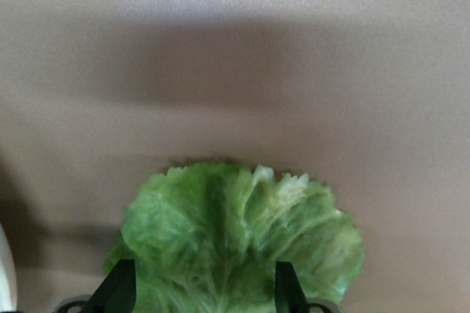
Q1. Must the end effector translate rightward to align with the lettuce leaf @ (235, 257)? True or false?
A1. True.

